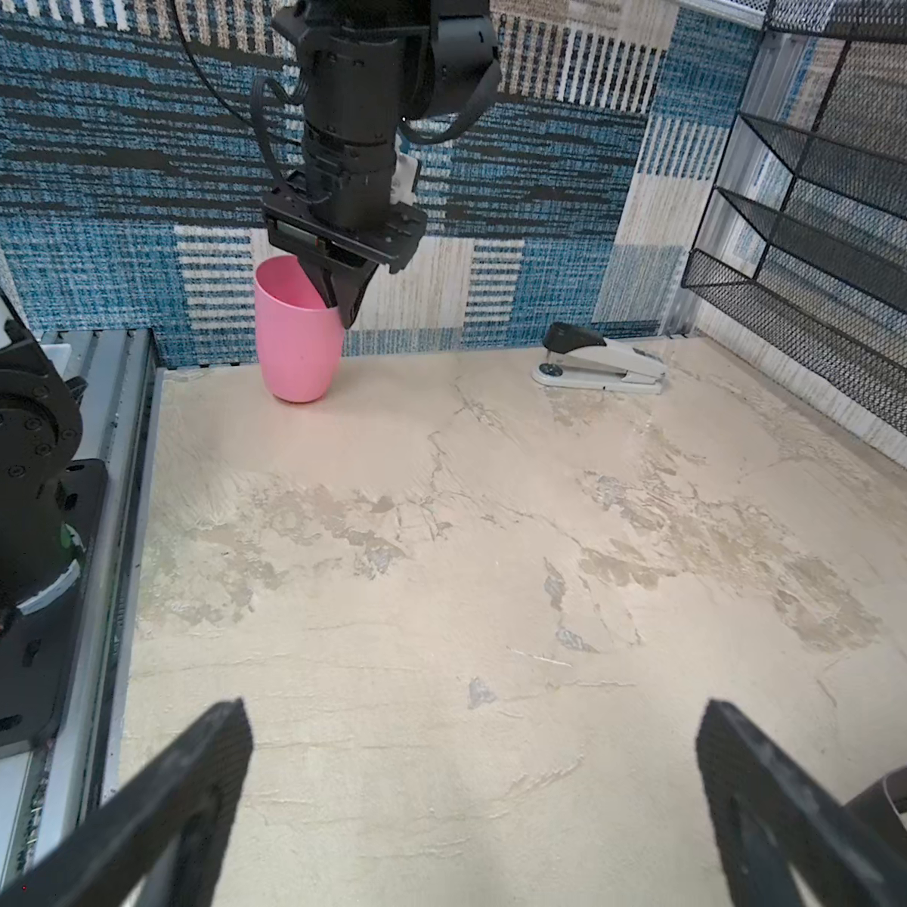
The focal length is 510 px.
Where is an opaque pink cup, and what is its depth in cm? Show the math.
Location: (298, 339)
Edge pixels: (254, 330), (344, 328)
Size in the image = sqrt((344 - 254)^2 + (330 - 328)^2) = 90 px
True size: about 7.7 cm
Distance = focal length * true size / size in the image = 510 * 7.7 / 90 = 43.6 cm
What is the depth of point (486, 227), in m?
0.63
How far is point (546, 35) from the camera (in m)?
0.54
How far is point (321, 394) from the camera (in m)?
0.48
